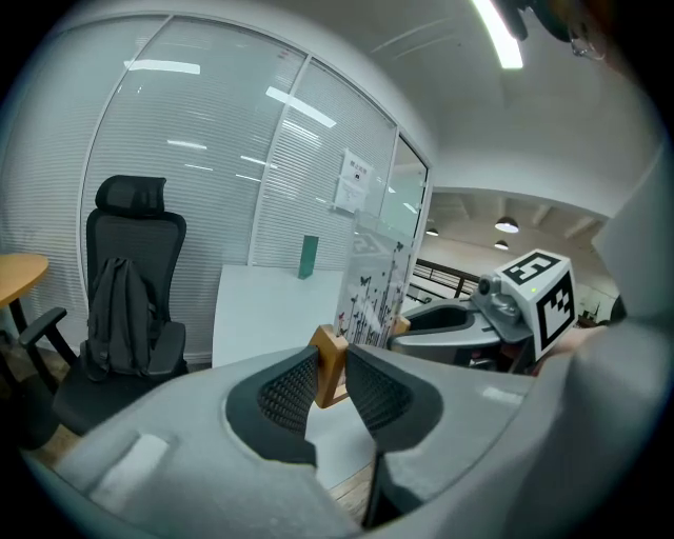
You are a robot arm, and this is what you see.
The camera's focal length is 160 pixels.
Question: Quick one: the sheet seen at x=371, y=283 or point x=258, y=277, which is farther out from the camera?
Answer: point x=258, y=277

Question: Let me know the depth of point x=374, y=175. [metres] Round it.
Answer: 1.30 m

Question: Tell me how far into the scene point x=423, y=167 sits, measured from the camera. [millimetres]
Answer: 1843 mm

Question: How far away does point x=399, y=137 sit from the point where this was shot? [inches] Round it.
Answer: 56 in

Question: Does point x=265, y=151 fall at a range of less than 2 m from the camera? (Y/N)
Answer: Y

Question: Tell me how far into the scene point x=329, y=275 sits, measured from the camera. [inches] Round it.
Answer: 44 in

